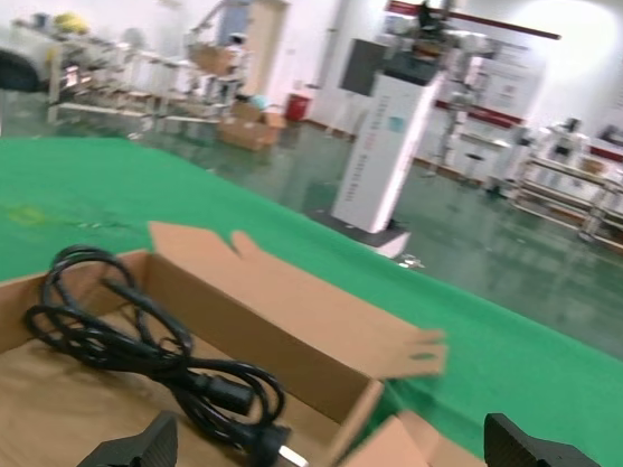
3D distance between the point at (167, 34) and the point at (563, 85): 4.89 meters
direct distance the point at (133, 274)–the point at (458, 233): 3.90 meters
the point at (116, 120) camera range: 4.42 meters
the point at (167, 34) distance to camera: 4.85 meters
the point at (86, 103) camera range: 4.29 meters
the point at (86, 103) ↔ the point at (116, 120) distance: 0.31 meters
closer one (the point at (458, 233), the point at (133, 274)): The point at (133, 274)
